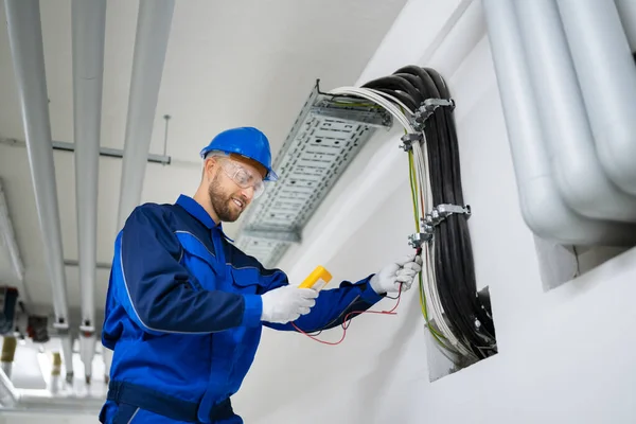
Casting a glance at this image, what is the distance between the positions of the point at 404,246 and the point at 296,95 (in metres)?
0.90

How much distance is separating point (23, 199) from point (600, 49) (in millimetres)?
2973

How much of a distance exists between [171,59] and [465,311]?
4.78ft

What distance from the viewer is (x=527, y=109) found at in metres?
1.11

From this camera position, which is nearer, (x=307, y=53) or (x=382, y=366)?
(x=382, y=366)

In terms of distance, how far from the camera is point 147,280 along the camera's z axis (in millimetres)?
1376

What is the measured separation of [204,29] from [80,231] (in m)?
1.18

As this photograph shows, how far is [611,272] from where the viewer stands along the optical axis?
1.05 metres

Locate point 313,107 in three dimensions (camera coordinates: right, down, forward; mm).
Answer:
(-16, -340, 2074)

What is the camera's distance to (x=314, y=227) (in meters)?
2.96

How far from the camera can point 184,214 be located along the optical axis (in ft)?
5.52

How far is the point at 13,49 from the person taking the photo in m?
1.82

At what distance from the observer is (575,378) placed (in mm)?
1098

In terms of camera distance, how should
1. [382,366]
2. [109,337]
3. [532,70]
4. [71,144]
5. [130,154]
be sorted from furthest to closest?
1. [71,144]
2. [130,154]
3. [382,366]
4. [109,337]
5. [532,70]

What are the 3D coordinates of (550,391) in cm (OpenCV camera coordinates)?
(42, 33, 116)

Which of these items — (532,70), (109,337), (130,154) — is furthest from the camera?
(130,154)

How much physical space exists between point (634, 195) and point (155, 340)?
103 cm

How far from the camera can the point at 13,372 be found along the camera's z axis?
5289 millimetres

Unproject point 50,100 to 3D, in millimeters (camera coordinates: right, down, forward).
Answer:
(-1063, -444, 2527)

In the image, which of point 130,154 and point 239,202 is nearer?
point 239,202

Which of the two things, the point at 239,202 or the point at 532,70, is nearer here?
the point at 532,70

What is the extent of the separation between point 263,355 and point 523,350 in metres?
2.30

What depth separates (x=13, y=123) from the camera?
2.67m
